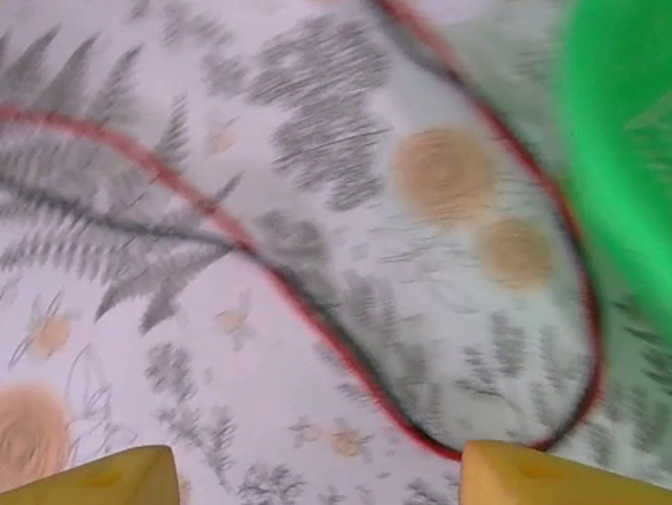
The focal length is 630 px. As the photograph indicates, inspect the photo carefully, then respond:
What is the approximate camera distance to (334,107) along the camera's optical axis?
26.1 centimetres

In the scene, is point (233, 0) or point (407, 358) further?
point (233, 0)

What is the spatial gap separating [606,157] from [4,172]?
224 mm

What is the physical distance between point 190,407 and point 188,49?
14.7 cm

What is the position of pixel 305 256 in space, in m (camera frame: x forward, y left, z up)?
(0.250, 0.012, -0.001)

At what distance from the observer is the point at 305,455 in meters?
0.237

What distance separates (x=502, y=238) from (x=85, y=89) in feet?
0.599

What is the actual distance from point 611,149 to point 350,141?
0.394 feet

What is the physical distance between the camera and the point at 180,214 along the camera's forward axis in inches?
9.89

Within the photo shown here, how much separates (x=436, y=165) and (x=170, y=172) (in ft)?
0.354

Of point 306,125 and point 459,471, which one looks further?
point 306,125

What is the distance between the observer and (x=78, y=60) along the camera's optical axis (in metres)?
0.261

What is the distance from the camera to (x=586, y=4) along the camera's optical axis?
0.165 meters

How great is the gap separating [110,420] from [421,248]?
136 mm

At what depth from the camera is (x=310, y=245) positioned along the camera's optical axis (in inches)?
9.87

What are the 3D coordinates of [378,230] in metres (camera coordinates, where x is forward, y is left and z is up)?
(0.253, -0.016, 0.009)

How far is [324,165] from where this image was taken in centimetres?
25.6

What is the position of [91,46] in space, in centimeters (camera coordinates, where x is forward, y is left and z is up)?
(26.3, 10.4, 8.8)

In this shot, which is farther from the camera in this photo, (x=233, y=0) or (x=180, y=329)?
(x=233, y=0)

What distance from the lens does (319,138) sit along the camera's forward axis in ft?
0.847

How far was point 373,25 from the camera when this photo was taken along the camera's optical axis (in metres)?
0.268
